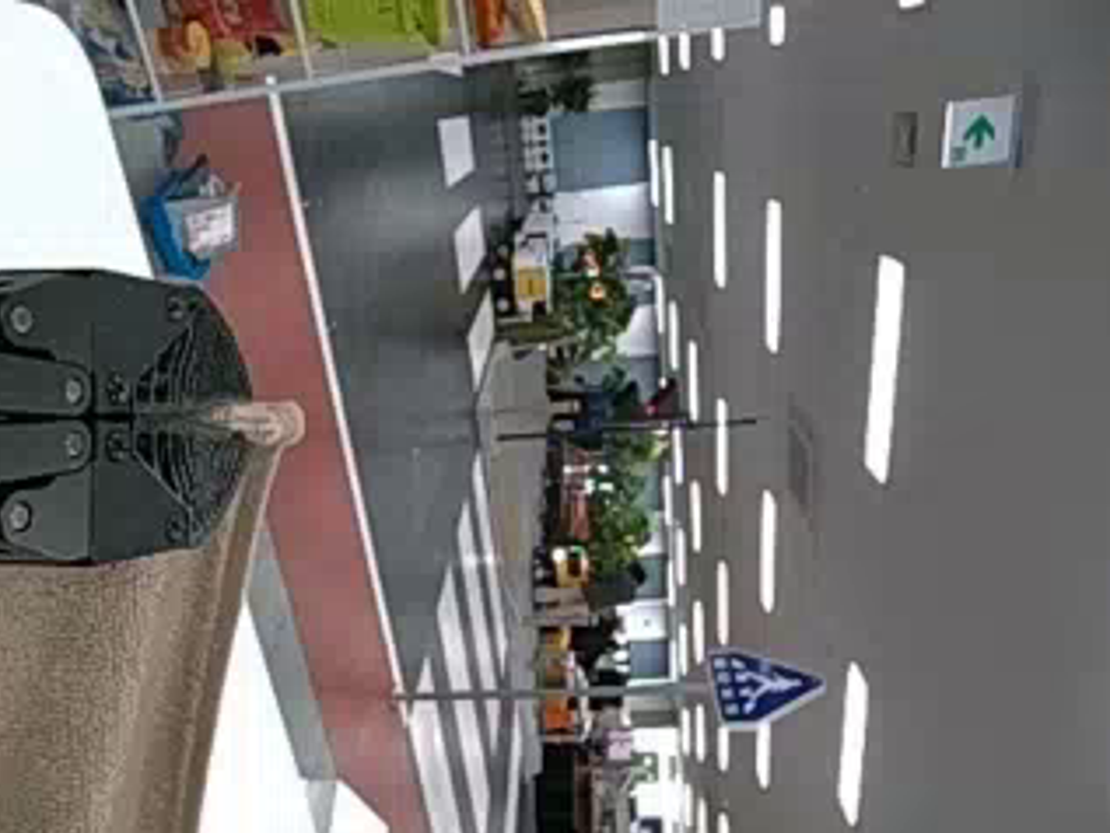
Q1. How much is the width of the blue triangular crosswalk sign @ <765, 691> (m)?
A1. Somewhere near 0.497 m.

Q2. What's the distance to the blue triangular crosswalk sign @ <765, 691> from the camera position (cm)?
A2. Roughly 340.7 cm.

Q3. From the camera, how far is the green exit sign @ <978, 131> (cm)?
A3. Roughly 269.0 cm from the viewpoint.

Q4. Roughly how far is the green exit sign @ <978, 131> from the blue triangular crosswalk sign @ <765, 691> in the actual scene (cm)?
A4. Around 243.2 cm.

